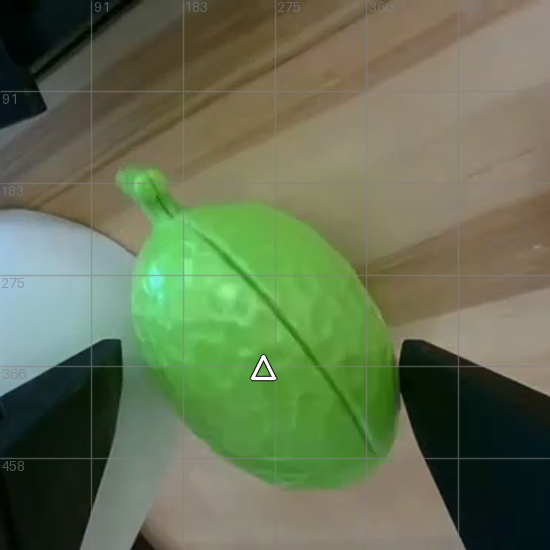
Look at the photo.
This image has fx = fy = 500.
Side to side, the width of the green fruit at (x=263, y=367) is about 50 mm.
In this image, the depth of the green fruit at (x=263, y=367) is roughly 89 mm.
